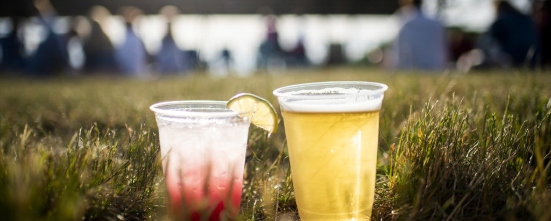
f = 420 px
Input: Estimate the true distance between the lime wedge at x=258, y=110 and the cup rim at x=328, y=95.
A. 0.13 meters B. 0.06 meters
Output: B
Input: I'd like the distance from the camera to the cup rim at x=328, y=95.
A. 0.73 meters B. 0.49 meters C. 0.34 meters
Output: C
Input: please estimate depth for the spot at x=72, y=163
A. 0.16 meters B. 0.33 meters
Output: B
